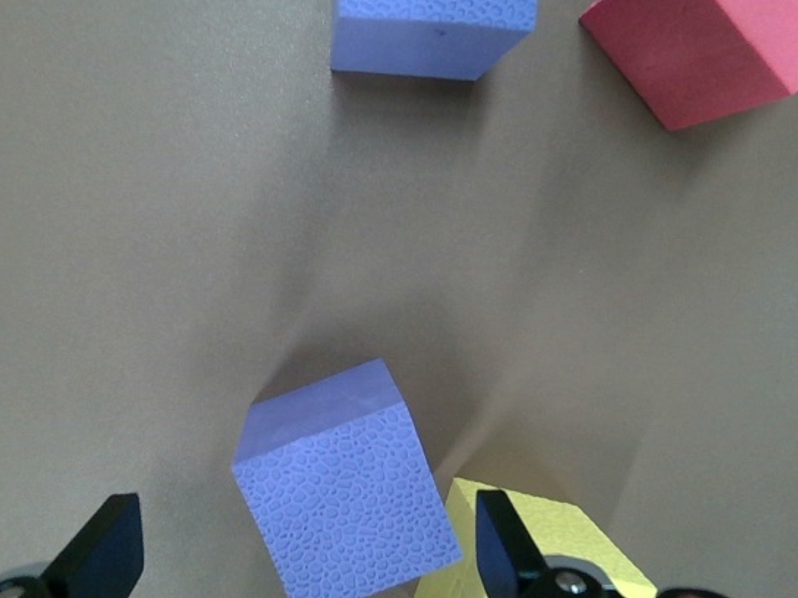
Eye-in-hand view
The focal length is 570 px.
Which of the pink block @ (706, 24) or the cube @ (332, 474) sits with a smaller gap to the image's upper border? The pink block
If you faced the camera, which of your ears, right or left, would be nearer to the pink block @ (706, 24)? Left
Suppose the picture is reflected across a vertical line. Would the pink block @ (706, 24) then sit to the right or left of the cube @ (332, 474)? Left
